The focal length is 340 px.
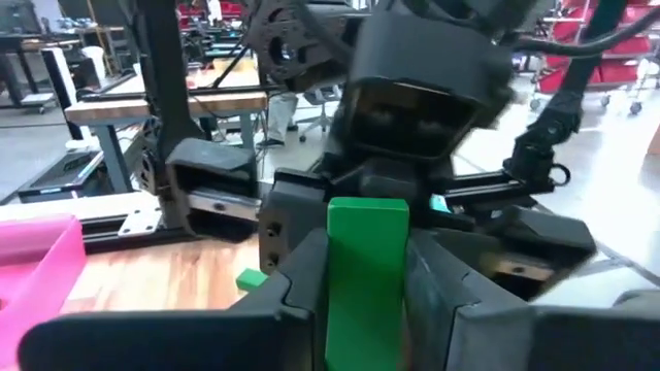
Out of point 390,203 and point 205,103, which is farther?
point 205,103

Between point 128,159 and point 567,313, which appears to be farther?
point 128,159

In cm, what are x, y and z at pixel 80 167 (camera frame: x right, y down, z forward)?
(-118.9, -10.1, 156.6)

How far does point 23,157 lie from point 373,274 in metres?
4.075

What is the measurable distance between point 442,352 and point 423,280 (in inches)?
0.61

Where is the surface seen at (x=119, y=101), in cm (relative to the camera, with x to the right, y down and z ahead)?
(-94.8, -38.9, 147.4)

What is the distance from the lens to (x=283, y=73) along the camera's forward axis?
213mm

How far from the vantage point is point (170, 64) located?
0.390 meters

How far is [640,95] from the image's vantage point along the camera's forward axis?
4.049m

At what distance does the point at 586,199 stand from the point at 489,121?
276.2cm

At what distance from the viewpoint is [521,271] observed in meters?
0.140

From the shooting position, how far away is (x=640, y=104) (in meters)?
4.130

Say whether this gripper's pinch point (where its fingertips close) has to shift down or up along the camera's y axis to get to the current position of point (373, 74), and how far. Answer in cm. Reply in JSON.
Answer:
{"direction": "up", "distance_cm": 5.8}

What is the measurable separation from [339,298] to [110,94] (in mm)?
1833

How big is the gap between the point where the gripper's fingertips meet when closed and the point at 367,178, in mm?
40

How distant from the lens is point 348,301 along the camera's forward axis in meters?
0.102

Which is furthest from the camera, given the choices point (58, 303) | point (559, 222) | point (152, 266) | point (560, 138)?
point (560, 138)

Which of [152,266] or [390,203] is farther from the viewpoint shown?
[152,266]

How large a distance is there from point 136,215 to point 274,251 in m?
0.478

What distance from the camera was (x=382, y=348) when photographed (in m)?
0.105

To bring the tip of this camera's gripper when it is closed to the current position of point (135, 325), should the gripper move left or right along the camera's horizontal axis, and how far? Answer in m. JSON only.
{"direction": "left", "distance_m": 0.031}

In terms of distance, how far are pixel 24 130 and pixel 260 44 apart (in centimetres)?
496.4

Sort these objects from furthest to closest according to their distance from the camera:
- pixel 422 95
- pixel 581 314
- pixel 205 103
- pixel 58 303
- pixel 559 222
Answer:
pixel 205 103
pixel 58 303
pixel 559 222
pixel 422 95
pixel 581 314

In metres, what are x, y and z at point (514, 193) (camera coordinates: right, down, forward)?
(0.335, 0.008, 0.612)

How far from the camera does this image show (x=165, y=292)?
1.335ft

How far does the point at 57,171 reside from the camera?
1.534 meters

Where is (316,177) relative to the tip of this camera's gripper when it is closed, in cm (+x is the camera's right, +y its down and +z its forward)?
(-1.7, -2.4, 3.9)
